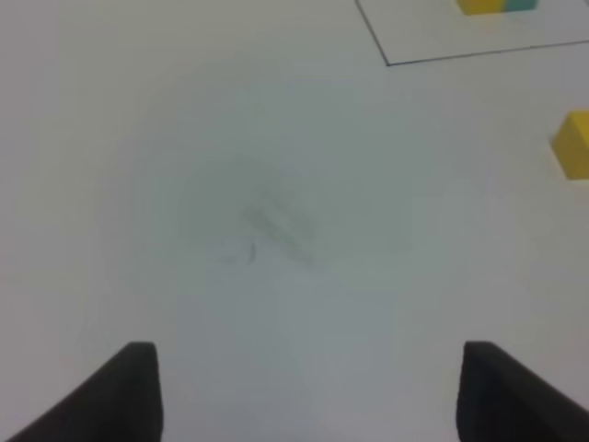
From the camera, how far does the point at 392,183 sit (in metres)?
0.410

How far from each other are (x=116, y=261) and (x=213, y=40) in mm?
230

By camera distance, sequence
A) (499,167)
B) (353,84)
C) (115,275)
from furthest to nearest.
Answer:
(353,84)
(499,167)
(115,275)

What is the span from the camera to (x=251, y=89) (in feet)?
1.525

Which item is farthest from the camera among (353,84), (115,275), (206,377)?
(353,84)

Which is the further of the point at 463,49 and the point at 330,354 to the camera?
the point at 463,49

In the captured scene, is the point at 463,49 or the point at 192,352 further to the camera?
the point at 463,49

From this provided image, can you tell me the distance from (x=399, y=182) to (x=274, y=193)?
0.092 metres

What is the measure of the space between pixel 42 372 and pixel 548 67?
450 millimetres

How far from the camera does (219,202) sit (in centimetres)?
40.0

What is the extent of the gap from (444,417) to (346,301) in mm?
87

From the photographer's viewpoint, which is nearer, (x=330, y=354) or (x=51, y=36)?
(x=330, y=354)

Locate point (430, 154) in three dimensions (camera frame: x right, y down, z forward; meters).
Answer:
(0.104, -0.048, 0.426)

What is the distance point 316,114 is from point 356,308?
170 millimetres

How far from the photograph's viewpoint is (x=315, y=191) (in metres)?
0.405

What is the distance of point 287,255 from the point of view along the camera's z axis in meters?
0.375

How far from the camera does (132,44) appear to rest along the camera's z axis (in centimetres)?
49.6

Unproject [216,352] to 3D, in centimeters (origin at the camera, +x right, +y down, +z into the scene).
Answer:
(-4.6, 8.1, 33.7)

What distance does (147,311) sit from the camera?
0.351 metres

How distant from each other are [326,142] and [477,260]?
0.467 ft

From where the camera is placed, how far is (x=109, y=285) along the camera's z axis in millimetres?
362

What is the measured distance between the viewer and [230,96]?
46.0cm

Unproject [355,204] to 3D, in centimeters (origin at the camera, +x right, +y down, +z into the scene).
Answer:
(4.4, -0.9, 39.9)
